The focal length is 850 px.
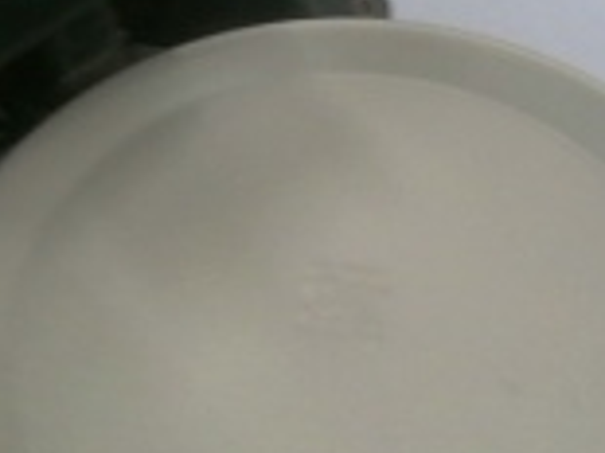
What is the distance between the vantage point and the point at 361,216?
3.18 inches

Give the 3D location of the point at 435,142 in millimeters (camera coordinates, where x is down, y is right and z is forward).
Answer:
(-9, 13, 86)

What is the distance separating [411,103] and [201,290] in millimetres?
31

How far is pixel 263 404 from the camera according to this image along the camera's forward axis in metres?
0.07

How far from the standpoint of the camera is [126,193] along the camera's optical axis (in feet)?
0.27

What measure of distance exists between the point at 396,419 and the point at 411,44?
4.2 cm

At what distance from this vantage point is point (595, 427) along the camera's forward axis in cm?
6.9

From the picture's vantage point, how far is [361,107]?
8.8 cm

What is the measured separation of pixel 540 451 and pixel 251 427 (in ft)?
0.07

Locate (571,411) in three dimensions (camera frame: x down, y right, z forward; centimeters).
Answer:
(1.5, 2.1, 7.0)

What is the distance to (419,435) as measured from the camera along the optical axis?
0.07 m

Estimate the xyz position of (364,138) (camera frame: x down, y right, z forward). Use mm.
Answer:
(-9, 6, 86)

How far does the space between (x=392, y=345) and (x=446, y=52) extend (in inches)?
1.37

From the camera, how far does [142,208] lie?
0.263ft

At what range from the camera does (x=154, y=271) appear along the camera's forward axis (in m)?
0.08

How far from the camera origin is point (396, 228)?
80 mm

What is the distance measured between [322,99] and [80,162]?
2.6 cm

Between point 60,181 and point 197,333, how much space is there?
21 millimetres
